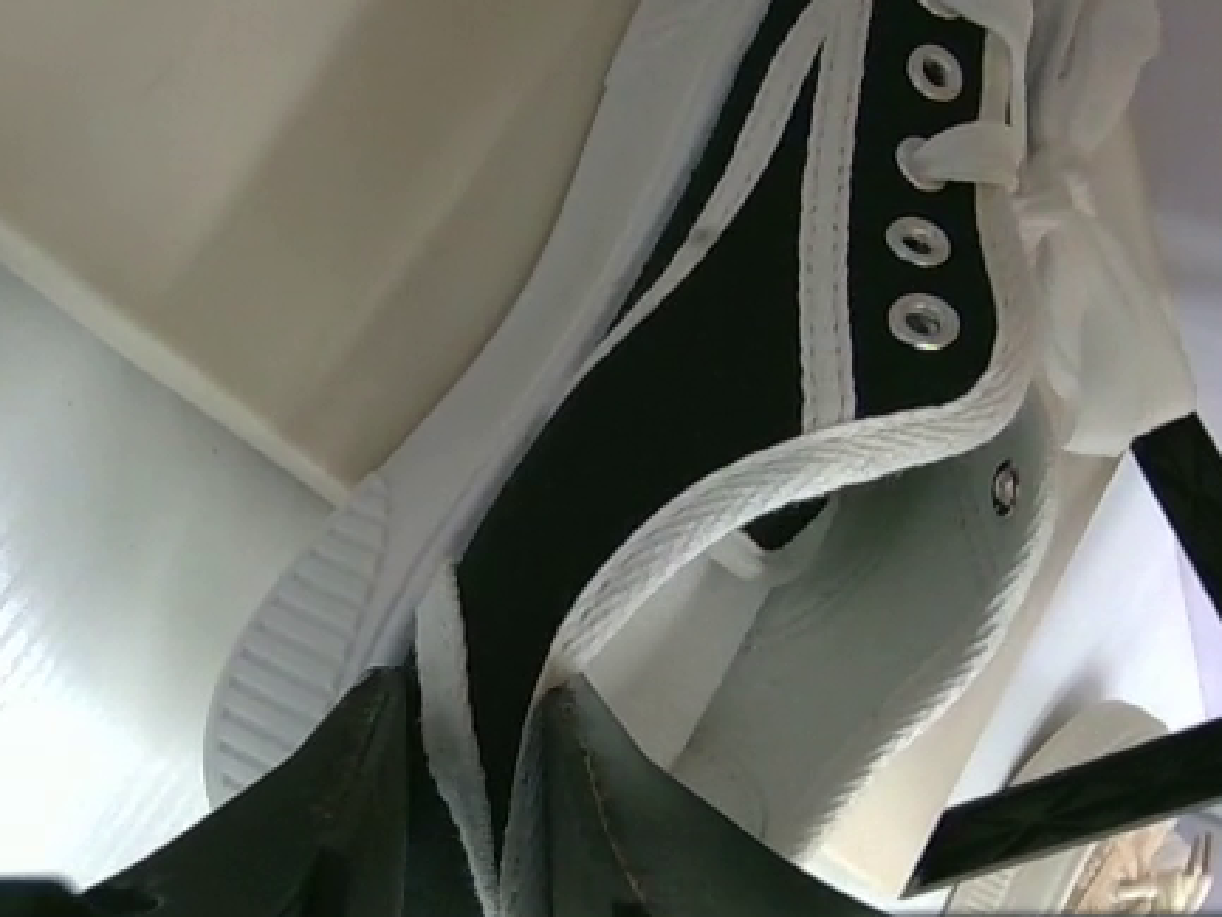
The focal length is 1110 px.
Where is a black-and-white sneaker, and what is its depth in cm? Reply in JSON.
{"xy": [729, 481], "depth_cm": 15.2}
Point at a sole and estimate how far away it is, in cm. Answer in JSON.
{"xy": [334, 616], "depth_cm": 15.9}
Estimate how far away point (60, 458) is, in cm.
18.4
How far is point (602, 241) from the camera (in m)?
0.18
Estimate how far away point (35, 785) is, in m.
0.20
